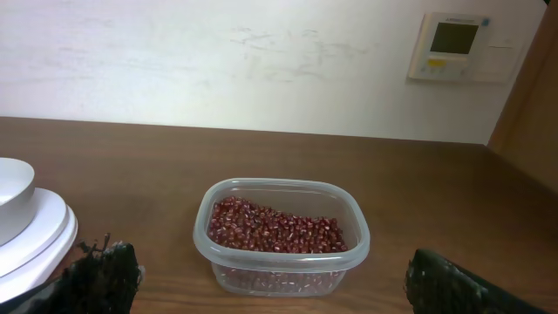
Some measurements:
Gripper needs to go left or right to reach the white scale at column 33, row 252?
Left.
how much further forward from the fingertips to the white scale at column 33, row 252
5.0 in.
